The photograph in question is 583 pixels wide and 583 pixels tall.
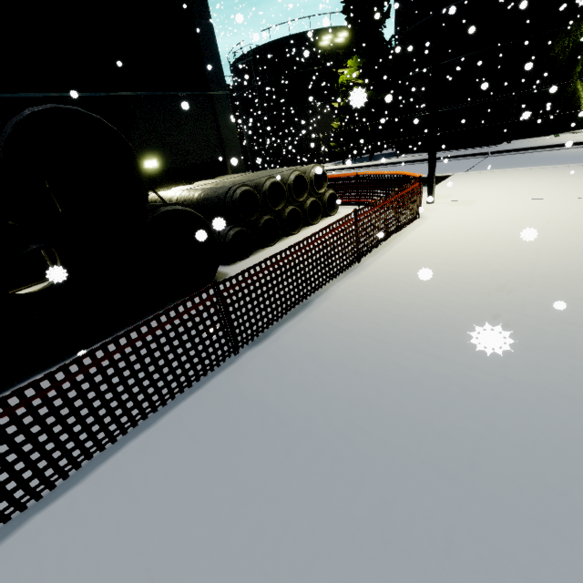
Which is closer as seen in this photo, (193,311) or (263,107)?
(193,311)

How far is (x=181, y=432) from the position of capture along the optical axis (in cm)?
296

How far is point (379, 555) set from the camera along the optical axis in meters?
1.84

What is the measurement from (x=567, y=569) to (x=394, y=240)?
6.00m

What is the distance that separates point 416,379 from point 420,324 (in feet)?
3.32

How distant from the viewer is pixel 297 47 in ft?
96.5

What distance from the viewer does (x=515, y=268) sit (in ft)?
15.5

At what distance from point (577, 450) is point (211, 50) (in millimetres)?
15927

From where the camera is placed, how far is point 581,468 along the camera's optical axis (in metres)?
2.07

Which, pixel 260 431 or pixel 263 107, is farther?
pixel 263 107

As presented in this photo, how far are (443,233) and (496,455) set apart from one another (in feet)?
18.1

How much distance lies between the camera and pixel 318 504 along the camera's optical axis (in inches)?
84.8

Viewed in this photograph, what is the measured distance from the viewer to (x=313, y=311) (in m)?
4.59

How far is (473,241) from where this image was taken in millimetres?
6020

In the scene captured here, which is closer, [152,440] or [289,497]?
[289,497]

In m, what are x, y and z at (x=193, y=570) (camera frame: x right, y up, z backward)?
(-0.65, -1.85, -1.93)

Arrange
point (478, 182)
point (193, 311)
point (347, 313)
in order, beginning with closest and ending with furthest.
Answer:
1. point (347, 313)
2. point (193, 311)
3. point (478, 182)

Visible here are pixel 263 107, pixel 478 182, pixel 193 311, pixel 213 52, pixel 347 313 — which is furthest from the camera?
pixel 263 107

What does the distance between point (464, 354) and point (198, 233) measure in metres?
3.83

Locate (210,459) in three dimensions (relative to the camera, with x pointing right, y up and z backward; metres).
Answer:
(-0.73, -1.52, -2.63)

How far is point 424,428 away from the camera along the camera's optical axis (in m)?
2.55

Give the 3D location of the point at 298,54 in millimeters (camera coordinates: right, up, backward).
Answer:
(694, 24117, -29625)

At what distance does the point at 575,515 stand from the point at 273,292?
3461 mm
